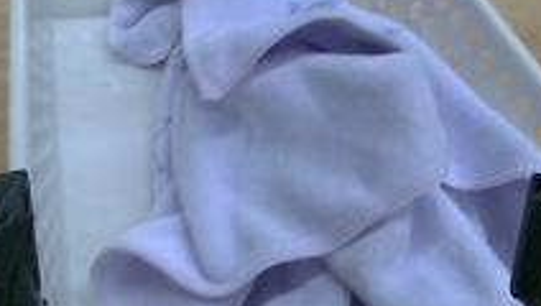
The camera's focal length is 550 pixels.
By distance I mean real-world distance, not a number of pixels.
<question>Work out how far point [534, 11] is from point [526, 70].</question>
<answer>22.8 cm</answer>
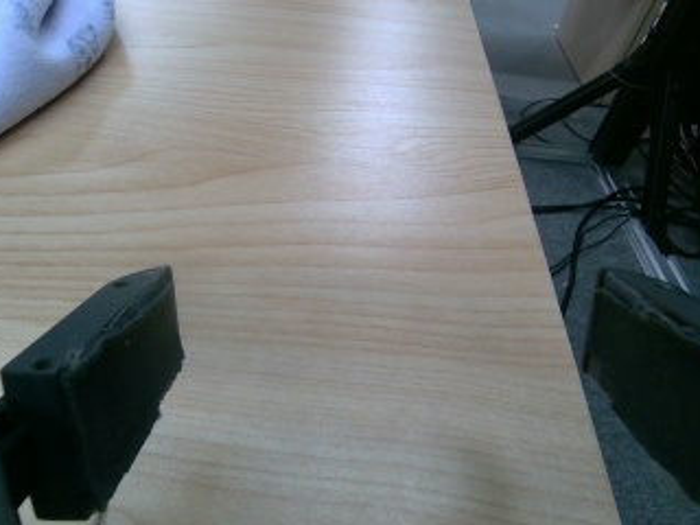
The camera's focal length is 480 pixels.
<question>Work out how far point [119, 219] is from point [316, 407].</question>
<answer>9.8 cm</answer>
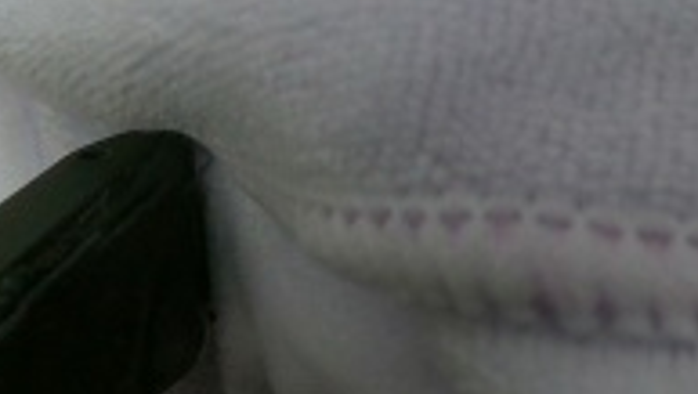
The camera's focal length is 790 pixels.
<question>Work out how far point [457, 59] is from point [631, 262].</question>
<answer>2.2 cm</answer>
